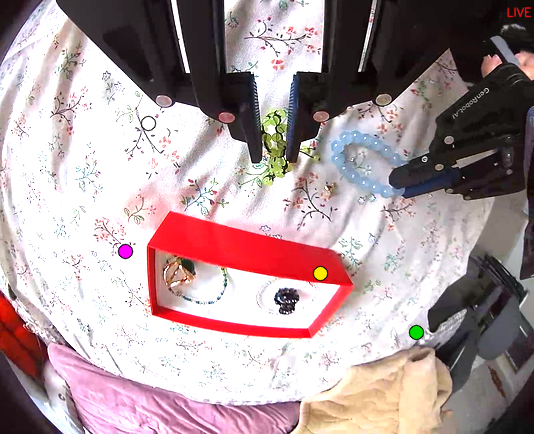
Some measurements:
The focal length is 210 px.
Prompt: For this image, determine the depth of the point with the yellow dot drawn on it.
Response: About 17.5 cm.

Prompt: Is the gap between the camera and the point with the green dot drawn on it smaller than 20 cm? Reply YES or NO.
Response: NO.

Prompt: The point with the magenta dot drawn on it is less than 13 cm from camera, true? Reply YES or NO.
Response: NO.

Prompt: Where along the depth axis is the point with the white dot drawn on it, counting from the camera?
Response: About 13.9 cm.

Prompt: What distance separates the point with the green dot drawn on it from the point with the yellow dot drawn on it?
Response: About 63.0 cm.

